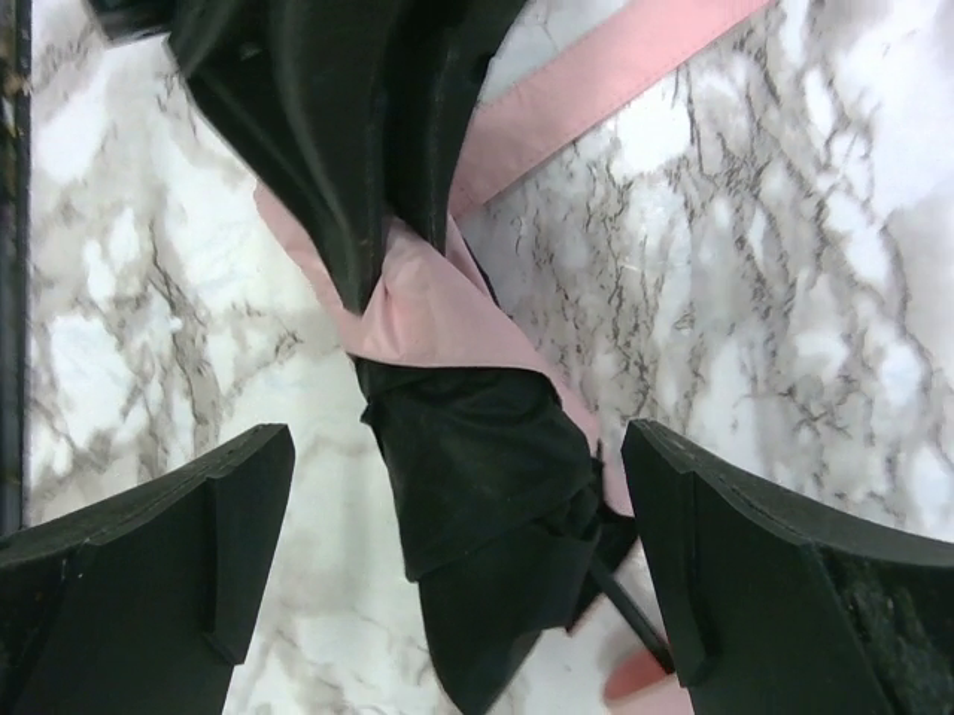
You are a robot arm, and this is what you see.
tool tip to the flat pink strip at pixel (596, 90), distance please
Something like 5.5 inches.
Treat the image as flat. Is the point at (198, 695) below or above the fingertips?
The point at (198, 695) appears below the fingertips in the image.
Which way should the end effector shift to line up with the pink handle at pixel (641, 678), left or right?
Easy: right.
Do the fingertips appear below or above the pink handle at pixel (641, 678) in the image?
In the image, the fingertips are above the pink handle at pixel (641, 678).
